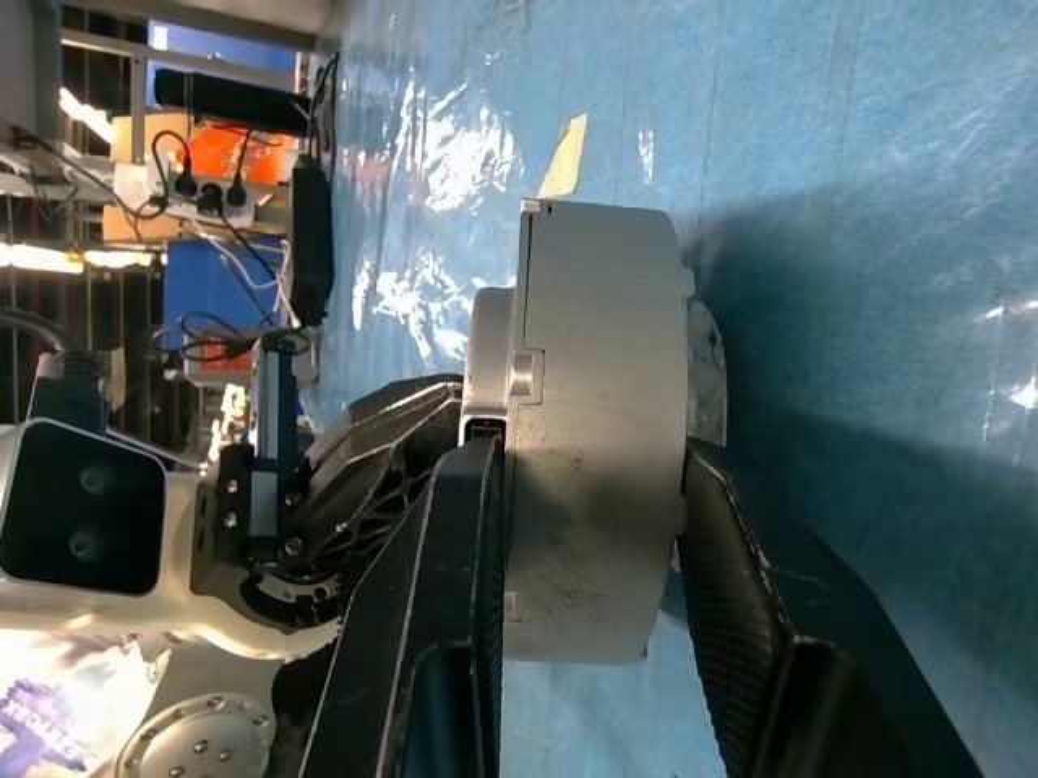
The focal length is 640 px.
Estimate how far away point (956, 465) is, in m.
0.09
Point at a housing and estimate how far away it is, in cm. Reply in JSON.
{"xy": [592, 456], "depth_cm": 8.8}
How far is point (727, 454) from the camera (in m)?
0.08
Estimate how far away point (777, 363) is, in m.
0.12
